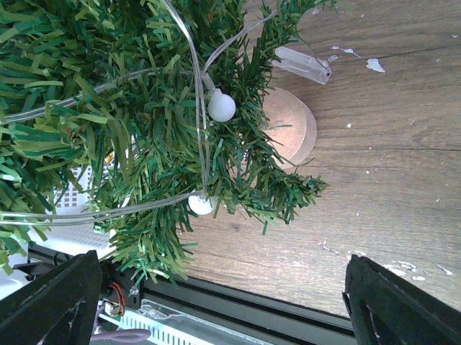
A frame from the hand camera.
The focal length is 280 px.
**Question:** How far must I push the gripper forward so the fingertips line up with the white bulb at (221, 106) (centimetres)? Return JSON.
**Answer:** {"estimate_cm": 8.4}

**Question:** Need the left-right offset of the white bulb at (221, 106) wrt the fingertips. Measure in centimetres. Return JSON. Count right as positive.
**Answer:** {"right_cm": -0.7}

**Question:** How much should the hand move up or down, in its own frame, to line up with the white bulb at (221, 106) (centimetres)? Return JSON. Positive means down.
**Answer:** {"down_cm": -3.9}

